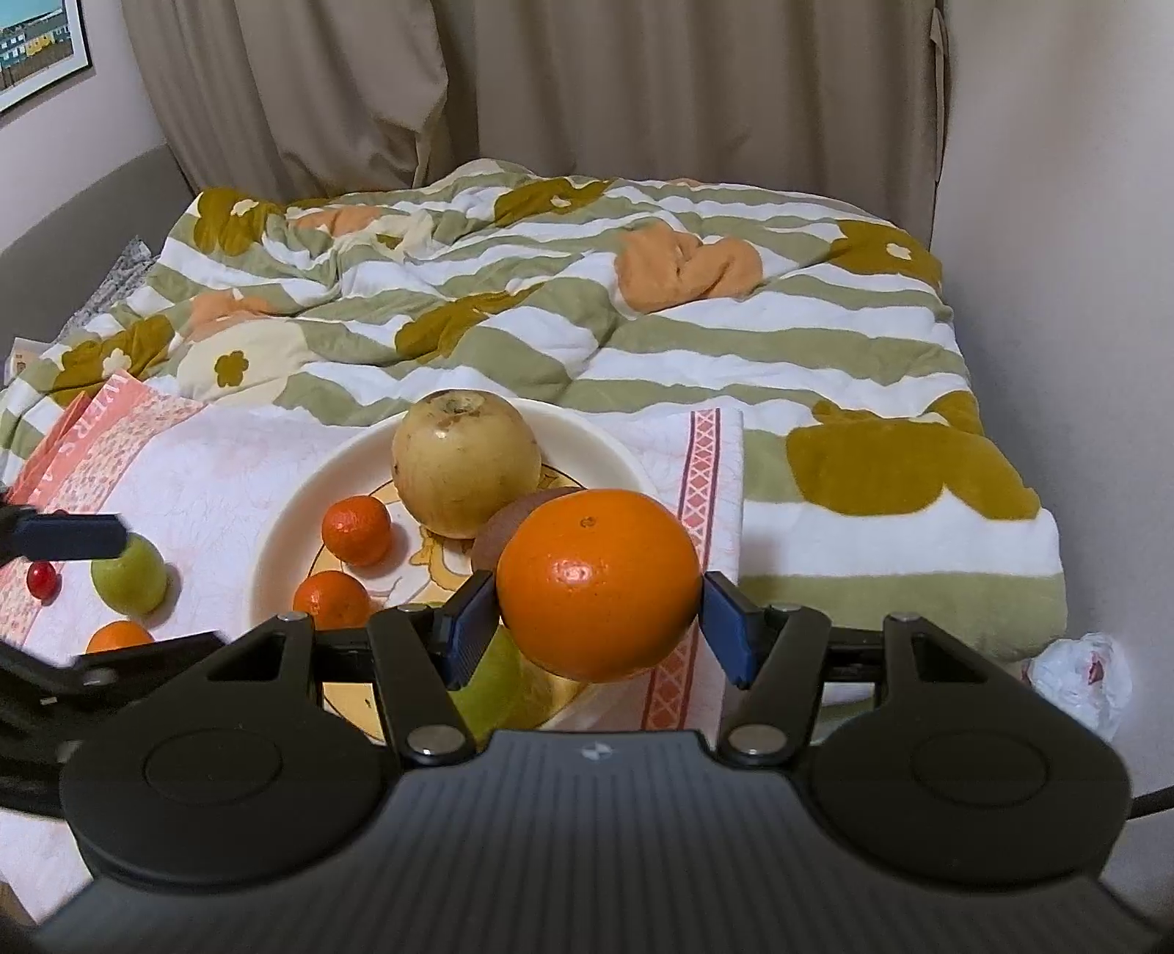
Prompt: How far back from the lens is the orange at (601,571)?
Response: 121 mm

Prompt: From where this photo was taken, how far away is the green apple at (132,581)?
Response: 221 mm

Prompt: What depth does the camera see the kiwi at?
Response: 219 mm

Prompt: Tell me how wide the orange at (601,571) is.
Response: 50 mm

